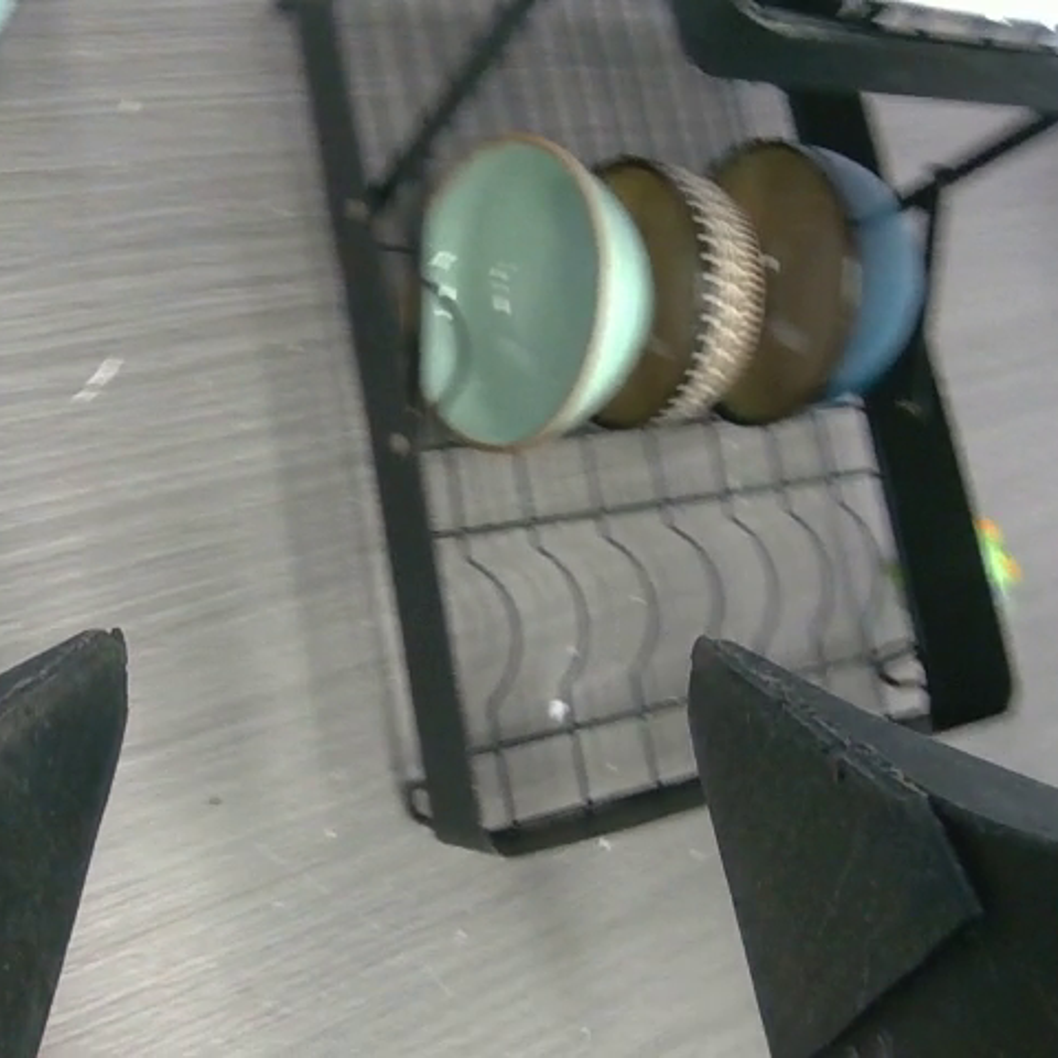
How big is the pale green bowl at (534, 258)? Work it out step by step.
True size ≈ 11.1 cm
Opposite edges: (535, 137), (535, 441)
Apparent size = 441 - 137 = 304 px
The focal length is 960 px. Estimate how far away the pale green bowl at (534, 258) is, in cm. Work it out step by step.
Distance from the camera = focal length * true size / apparent size = 960 * 11.1 / 304 = 35.1 cm
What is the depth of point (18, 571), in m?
0.355
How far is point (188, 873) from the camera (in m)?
0.358
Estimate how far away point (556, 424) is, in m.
0.349
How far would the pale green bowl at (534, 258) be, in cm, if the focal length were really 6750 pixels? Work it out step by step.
Distance from the camera = focal length * true size / apparent size = 6750 * 11.1 / 304 = 246.5 cm
